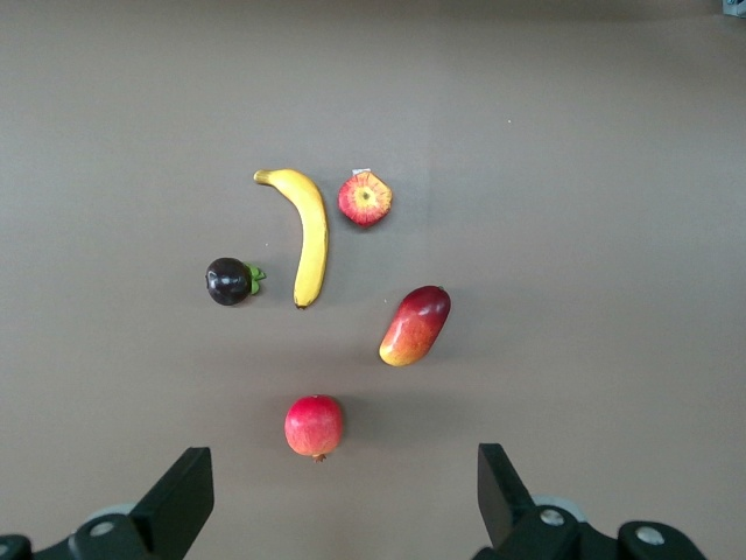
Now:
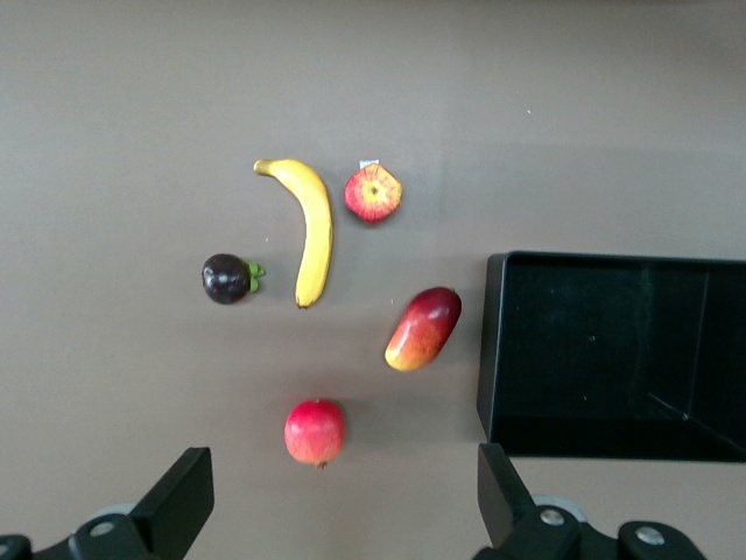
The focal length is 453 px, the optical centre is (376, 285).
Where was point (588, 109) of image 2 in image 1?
[564, 117]
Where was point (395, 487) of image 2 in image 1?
[392, 480]
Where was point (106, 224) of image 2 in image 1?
[116, 233]
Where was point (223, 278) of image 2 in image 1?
[225, 280]
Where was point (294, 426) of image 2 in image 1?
[293, 420]
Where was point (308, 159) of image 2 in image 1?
[304, 168]
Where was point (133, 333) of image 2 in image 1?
[141, 335]
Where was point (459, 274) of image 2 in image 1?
[448, 274]
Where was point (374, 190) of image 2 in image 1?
[366, 196]
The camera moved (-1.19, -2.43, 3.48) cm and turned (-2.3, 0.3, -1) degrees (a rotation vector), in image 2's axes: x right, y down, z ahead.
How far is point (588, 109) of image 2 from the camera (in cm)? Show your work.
Match in image 1: (564, 117)
Lens distortion: small
Corrected for the turn = (564, 117) rotated by (2.3, -0.3, 1) degrees = (567, 100)
Disparity in x = 567 − 588 = -21 px
Pixels from centre = 567 − 376 = 191 px
Depth = (focal length × move right − pixels from centre × move ahead) / disparity = (453 × (-1.19) − 191 × 3.48) / (-21) = (-539.07 − 664.68) / (-21) = -1203.75 / (-21) = 57.3 cm
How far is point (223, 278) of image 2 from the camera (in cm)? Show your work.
Match in image 1: (225, 280)
Lens distortion: small
Corrected for the turn = (225, 280) rotated by (2.3, -0.3, 1) degrees = (222, 259)
Disparity in y = 259 − 278 = -19 px
Pixels from centre = 259 − 285 = -26 px
Depth = (focal length × move down − pixels from centre × move ahead) / disparity = (453 × (-2.43) − (-26) × 3.48) / (-19) = (-1100.79 − (-90.48)) / (-19) = -1010.31 / (-19) = 53.2 cm
